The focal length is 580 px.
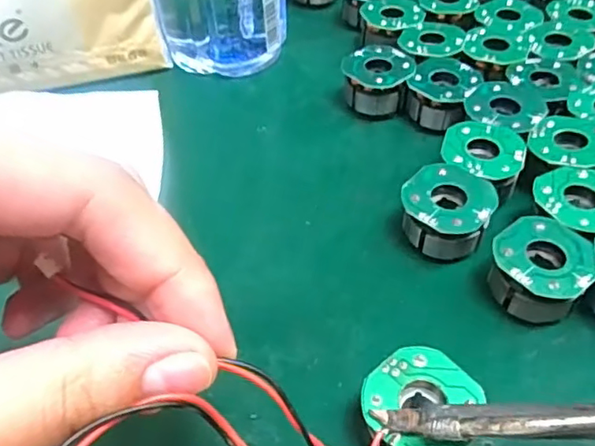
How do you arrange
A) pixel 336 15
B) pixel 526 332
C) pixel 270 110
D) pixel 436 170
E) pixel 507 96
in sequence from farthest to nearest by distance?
pixel 336 15
pixel 270 110
pixel 507 96
pixel 436 170
pixel 526 332

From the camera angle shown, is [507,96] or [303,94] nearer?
[507,96]

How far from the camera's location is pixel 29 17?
251mm

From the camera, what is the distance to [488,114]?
23.3 cm

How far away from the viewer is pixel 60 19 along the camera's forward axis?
256 mm

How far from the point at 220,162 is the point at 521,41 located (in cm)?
15.1

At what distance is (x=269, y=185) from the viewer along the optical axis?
0.237 m

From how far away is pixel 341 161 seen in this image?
247 millimetres

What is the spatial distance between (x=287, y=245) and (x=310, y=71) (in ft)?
0.376

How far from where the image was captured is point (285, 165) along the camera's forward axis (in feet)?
0.808

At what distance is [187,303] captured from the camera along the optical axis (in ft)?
0.341

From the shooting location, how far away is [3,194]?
8.9 cm

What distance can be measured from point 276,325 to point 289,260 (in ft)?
0.090

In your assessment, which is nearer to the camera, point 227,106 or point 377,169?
point 377,169

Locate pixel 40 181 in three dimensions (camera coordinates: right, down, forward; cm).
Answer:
(-4.1, -0.7, 9.1)

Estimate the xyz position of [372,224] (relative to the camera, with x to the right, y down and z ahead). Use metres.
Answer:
(0.029, 0.001, 0.221)

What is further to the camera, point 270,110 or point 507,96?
point 270,110

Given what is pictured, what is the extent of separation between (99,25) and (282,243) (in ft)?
0.457

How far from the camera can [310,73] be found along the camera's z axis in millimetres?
291

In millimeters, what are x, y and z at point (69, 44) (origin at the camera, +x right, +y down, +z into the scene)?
(-106, -83, 267)

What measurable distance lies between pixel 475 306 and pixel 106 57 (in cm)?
20.5

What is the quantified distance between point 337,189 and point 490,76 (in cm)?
8.6

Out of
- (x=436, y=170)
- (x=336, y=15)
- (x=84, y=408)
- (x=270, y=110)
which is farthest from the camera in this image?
(x=336, y=15)
